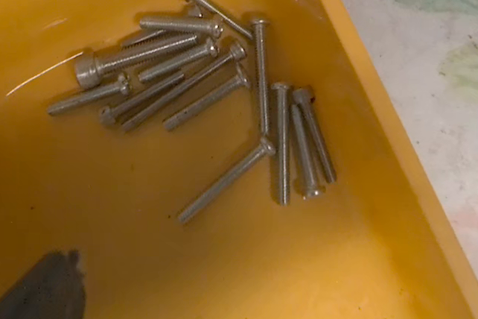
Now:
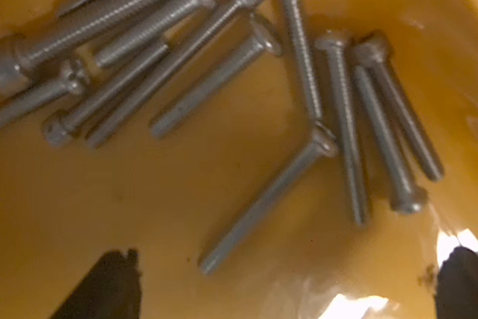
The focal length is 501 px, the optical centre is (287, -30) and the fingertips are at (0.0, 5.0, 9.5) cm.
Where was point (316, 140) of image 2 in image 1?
[263, 143]
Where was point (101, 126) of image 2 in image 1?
[134, 117]
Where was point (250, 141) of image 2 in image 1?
[222, 144]
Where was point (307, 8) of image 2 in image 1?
[269, 66]
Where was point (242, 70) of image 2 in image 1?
[225, 95]
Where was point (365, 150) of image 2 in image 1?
[291, 156]
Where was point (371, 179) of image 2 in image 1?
[292, 176]
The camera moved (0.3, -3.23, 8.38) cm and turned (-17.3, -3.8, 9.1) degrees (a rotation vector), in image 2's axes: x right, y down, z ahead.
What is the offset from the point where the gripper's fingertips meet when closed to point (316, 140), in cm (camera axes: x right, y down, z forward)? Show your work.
In image 1: (263, 143)
Lens distortion: small
Corrected for the turn = (263, 143) rotated by (17.3, 3.8, -9.1) degrees = (311, -15)
Shift in y = -15 - 140 = -155 px
Pixels from centre = -15 - (-30) = 15 px
Depth = (focal length * move down - pixels from centre * move ahead) / shift = (501 * (-3.23) - 15 * 8.38) / (-155) = (-1618.23 - 125.7) / (-155) = -1743.93 / (-155) = 11.3 cm
Right of the camera ~ 0.7 cm
Down from the camera ~ 3.6 cm
From the fingertips = (right, down, depth) - fingertips = (0.7, 3.6, 11.3) - (0.0, 5.0, 9.5) = (0.7, -1.4, 1.8) cm
Would the fingertips close on that exact spot? no
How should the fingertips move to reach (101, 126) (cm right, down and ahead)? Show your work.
In image 1: (134, 117)
Lens distortion: small
Corrected for the turn = (134, 117) rotated by (17.3, 3.8, -9.1) degrees = (188, -21)
Shift in y = -21 - 126 = -147 px
Pixels from centre = -21 - (-30) = 9 px
Depth = (focal length * move down - pixels from centre * move ahead) / shift = (501 * (-3.23) - 9 * 8.38) / (-147) = (-1618.23 - 75.42) / (-147) = -1693.65 / (-147) = 11.5 cm
Right of the camera ~ -4.3 cm
Down from the camera ~ 3.3 cm
From the fingertips = (right, down, depth) - fingertips = (-4.3, 3.3, 11.5) - (0.0, 5.0, 9.5) = (-4.3, -1.7, 2.0) cm
Would the fingertips close on that exact spot? no
